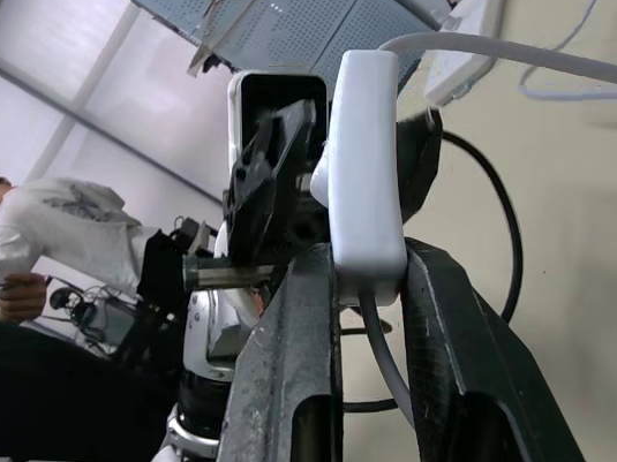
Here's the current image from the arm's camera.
Query: How far away from the viewer does the switch at (361,168) sit?
Result: The distance from the camera to the switch at (361,168) is 3.7 inches.
Query: Determine whether the surface at (454,78) or the surface at (247,348) is closer to the camera.
Result: In the depth comparison of the surface at (454,78) and the surface at (247,348), the closer one is the surface at (247,348).
Query: What distance separates the surface at (308,325) from the camera?
Result: The camera is separated from the surface at (308,325) by 2.7 inches.
Query: In this picture, how far from the camera is the surface at (218,358)?
Result: The surface at (218,358) sits 11.3 inches from the camera.
Query: Give the depth of the surface at (569,269) relative to the camera.
Result: The camera sees the surface at (569,269) at a depth of 9.8 inches.
Query: Does the surface at (286,383) lie farther from the camera than the surface at (431,159)?
Result: nope
